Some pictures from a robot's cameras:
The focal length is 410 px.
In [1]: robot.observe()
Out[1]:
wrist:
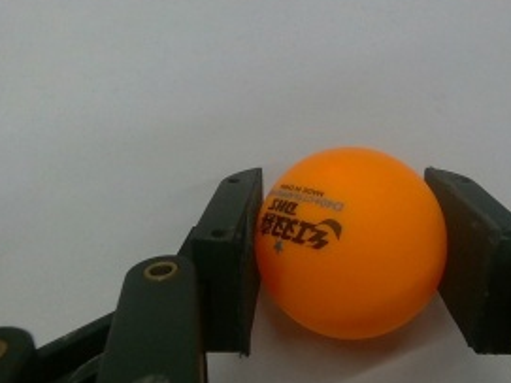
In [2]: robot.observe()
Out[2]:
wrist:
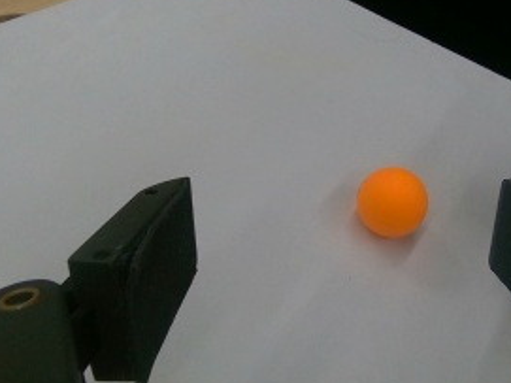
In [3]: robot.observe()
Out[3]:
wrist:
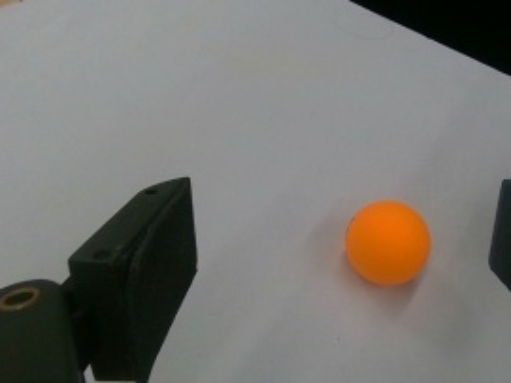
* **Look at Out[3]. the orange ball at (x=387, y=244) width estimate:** 3.9 cm
